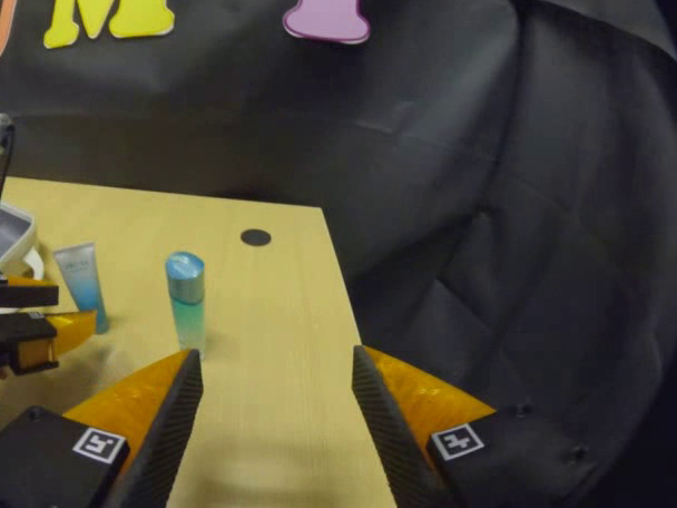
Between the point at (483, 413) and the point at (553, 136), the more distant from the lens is the point at (553, 136).
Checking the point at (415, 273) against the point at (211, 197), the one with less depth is the point at (211, 197).
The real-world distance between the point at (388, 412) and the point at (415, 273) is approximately 0.994 m.
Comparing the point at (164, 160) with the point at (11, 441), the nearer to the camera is the point at (11, 441).
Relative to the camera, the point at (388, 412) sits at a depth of 0.106 m.
